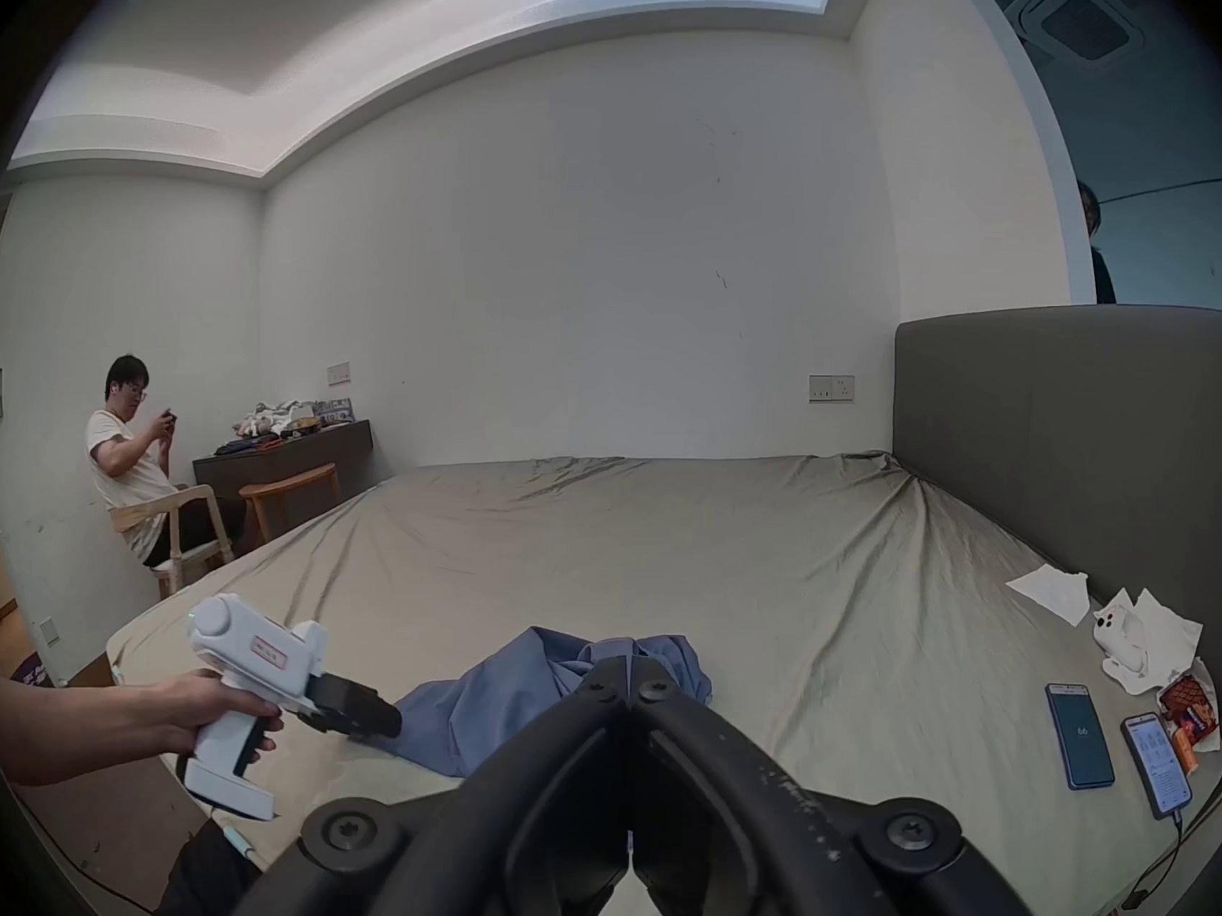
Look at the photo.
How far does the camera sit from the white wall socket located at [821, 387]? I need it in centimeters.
134.9 centimeters.
